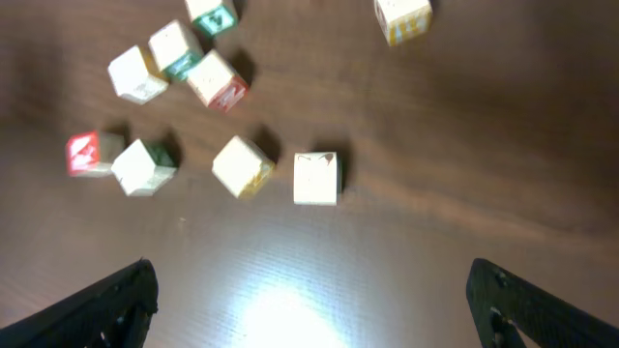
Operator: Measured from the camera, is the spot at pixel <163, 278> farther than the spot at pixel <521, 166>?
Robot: Yes
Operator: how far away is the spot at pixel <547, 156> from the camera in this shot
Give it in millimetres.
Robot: 210 mm
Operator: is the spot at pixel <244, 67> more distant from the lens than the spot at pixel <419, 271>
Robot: Yes
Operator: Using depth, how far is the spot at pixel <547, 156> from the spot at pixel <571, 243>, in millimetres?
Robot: 59 mm
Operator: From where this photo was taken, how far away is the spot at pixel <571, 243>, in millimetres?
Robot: 203 mm
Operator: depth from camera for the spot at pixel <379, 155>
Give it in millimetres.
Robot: 237 mm
